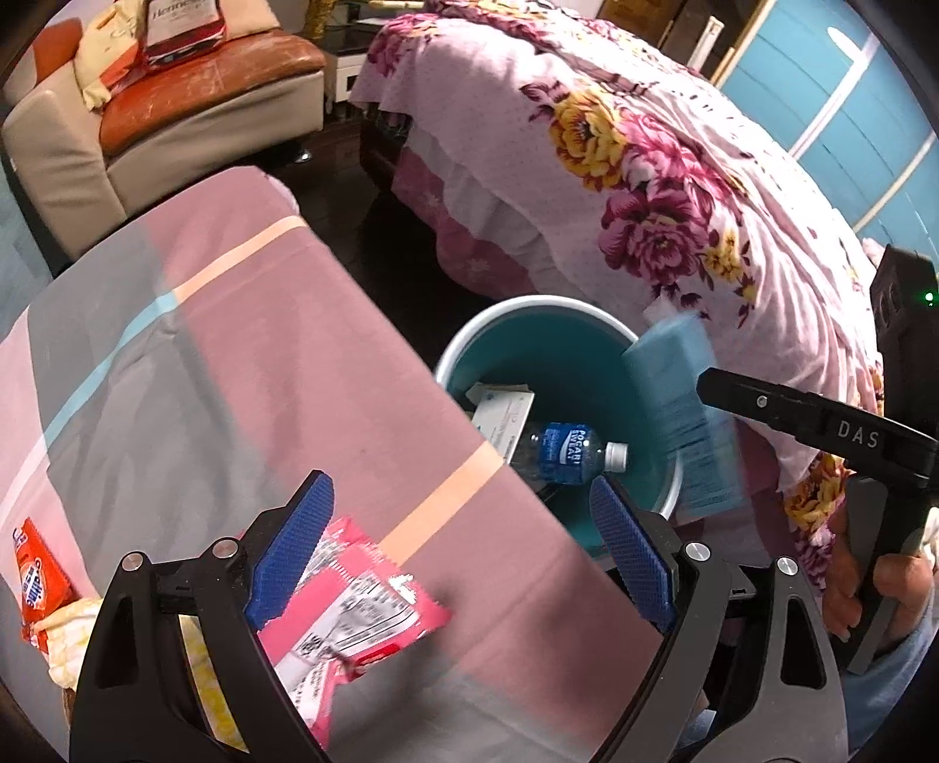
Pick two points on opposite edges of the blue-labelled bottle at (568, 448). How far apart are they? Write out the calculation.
True size ≈ 6.2 cm
Edges: (567, 484), (570, 423)
Size in the image = sqrt((570 - 567)^2 + (484 - 423)^2) = 61 px
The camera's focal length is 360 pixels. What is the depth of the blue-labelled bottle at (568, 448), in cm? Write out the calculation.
Depth = focal length * true size / size in the image = 360 * 6.2 / 61 = 36.6 cm
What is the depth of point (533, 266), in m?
0.49
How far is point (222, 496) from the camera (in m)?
0.15
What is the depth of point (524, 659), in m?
0.15
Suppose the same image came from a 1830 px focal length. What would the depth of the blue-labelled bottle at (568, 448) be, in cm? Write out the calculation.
Depth = focal length * true size / size in the image = 1830 * 6.2 / 61 = 186.0 cm
